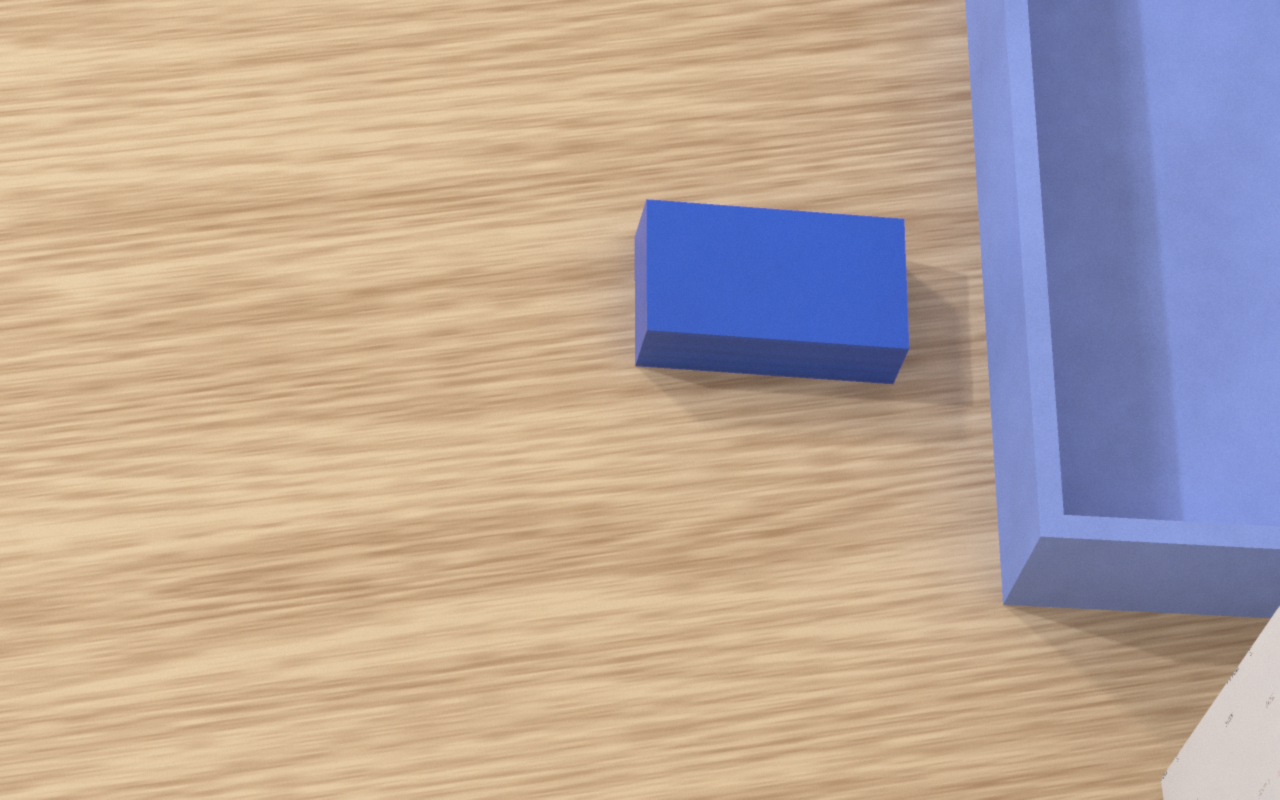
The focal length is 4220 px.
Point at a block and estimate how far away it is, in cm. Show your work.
Location: (770, 292)
Opposite edges: (635, 282), (907, 301)
Span in the image = √((907 - 635)² + (301 - 282)²) = 273 px
True span ≈ 7.7 cm
Depth = focal length × true span / span in the image = 4220 × 7.7 / 273 = 119.0 cm
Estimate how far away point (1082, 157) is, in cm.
123.8
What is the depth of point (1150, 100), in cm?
125.1
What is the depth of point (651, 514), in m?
1.17
